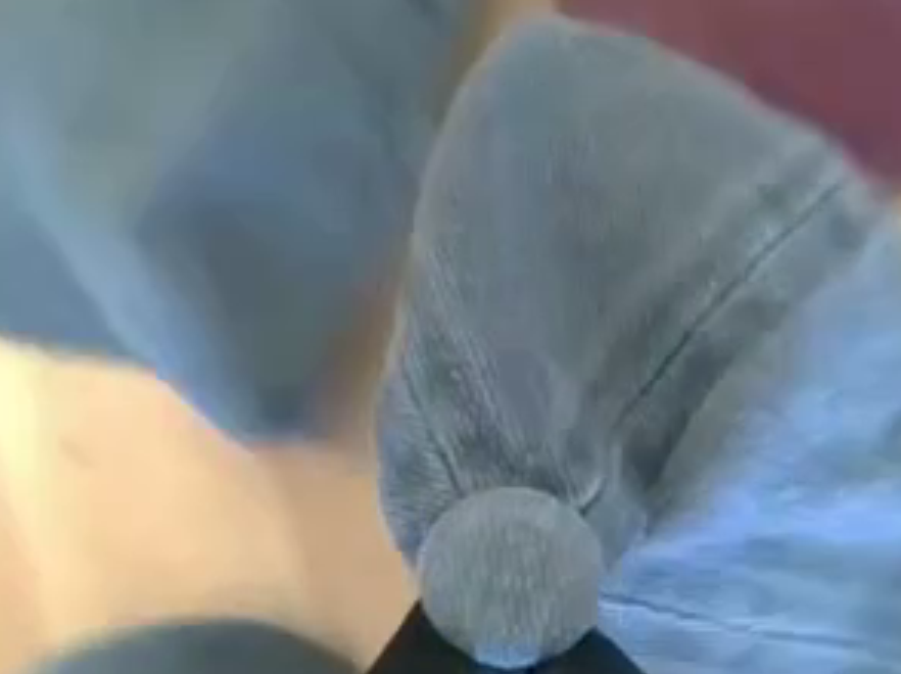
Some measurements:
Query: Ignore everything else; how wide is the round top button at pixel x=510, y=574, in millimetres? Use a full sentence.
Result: The true width of the round top button at pixel x=510, y=574 is 17 millimetres.
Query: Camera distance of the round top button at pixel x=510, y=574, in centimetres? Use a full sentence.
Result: The distance between the lens and the round top button at pixel x=510, y=574 is 9.1 centimetres.
